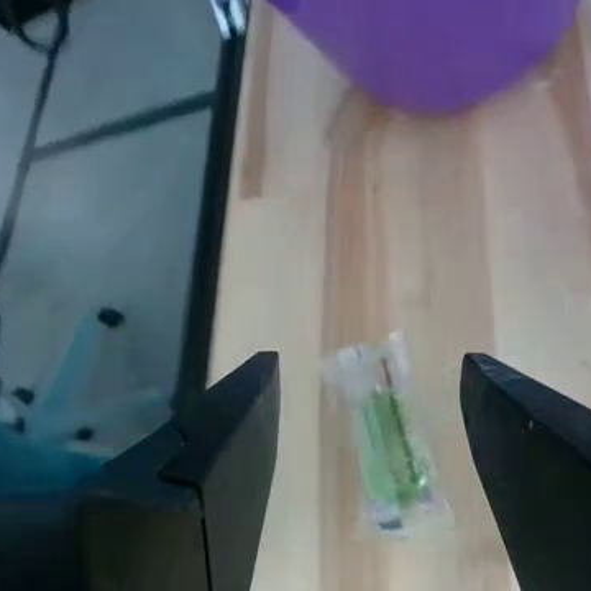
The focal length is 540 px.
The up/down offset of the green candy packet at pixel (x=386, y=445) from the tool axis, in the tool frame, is 8 cm down.
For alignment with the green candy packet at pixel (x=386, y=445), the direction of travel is right.
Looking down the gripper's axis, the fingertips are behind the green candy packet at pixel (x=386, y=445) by 8 cm.
